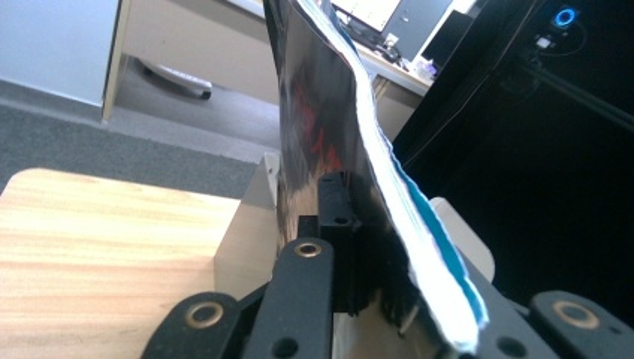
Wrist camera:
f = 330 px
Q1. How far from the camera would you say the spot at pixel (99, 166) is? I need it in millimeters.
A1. 1239 millimeters.

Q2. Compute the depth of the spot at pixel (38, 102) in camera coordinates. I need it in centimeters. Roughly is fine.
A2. 130 centimeters.

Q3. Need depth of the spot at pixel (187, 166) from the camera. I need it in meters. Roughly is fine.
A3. 1.47 meters.

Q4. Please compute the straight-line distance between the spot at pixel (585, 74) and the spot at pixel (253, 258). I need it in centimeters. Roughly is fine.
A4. 148 centimeters.

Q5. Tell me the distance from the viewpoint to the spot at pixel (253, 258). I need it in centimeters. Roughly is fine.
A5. 30 centimeters.

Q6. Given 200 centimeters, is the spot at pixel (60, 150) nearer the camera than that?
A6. Yes.

